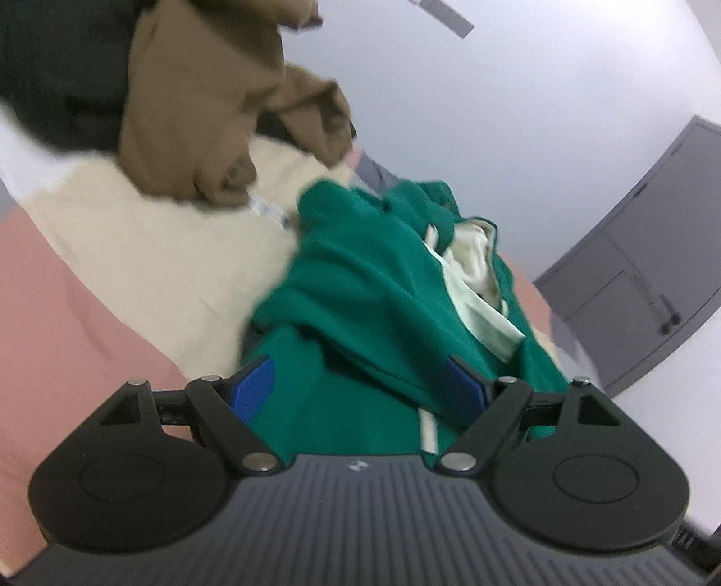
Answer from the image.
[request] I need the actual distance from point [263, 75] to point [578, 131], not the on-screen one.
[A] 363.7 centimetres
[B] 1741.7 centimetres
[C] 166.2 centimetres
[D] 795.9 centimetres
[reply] [C]
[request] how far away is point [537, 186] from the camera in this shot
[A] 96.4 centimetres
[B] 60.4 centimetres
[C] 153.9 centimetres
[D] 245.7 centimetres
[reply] [C]
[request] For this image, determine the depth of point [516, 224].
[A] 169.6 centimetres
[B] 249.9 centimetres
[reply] [A]
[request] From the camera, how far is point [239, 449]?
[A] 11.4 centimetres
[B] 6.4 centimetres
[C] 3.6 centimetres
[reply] [B]
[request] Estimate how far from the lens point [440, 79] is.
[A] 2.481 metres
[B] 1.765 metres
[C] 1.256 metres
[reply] [C]
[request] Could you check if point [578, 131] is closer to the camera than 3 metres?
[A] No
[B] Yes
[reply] [B]
